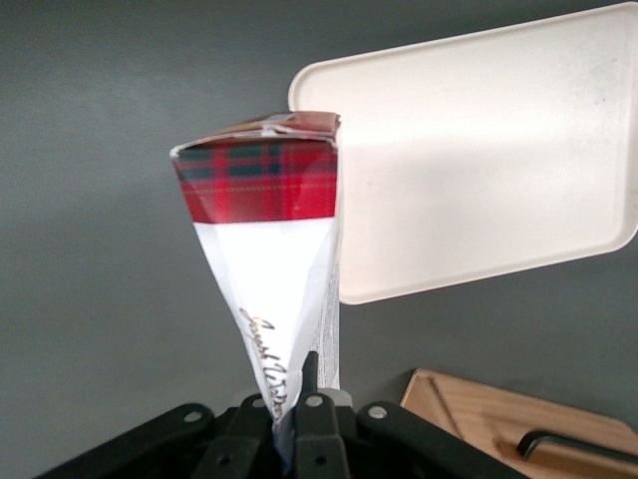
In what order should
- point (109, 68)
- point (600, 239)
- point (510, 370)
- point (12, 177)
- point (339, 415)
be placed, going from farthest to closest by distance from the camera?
point (510, 370), point (600, 239), point (12, 177), point (109, 68), point (339, 415)

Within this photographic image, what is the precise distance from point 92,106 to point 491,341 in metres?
0.534

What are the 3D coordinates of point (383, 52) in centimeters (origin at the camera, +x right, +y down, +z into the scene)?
(6.1, -19.1, 38.2)

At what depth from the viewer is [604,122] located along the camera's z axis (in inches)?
16.53

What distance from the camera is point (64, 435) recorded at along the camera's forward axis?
19.79 inches

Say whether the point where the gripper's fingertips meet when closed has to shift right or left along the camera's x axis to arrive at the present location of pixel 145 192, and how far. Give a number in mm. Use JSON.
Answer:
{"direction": "left", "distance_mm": 176}

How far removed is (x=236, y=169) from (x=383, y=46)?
349mm

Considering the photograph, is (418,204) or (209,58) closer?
(209,58)

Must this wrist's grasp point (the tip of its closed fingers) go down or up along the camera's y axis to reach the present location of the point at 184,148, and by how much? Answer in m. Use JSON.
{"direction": "up", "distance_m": 0.075}

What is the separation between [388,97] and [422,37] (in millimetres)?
64

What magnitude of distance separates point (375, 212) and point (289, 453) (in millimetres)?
339

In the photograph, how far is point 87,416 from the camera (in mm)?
496

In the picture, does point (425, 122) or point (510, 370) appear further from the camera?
point (510, 370)

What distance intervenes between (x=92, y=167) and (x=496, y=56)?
1.413 ft

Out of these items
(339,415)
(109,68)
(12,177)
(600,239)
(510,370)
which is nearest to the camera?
(339,415)

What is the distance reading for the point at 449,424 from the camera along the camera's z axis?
421 mm

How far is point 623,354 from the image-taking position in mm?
522

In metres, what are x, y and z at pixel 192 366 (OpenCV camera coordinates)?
(-0.162, 0.153, 0.483)

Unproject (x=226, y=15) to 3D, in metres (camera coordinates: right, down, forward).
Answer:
(-0.090, -0.217, 0.364)

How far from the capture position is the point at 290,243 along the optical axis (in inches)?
3.87

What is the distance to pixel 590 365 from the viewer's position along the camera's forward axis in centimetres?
52.5

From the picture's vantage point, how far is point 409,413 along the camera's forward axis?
4.29 inches

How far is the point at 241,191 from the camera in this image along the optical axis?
9.4cm

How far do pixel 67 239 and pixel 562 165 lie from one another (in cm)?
55.5

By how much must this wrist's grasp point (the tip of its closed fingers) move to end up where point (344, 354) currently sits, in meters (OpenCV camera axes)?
(0.041, 0.088, 0.329)

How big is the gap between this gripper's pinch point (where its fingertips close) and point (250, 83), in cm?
31.2

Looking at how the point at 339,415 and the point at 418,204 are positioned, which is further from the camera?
the point at 418,204
